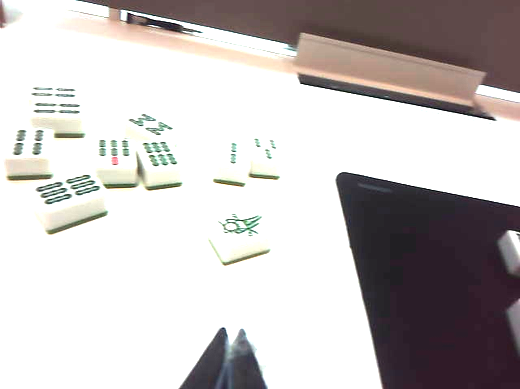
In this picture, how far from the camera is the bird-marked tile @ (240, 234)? I'd estimate 268 mm.
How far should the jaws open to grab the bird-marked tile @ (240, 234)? It's about 49 mm across.
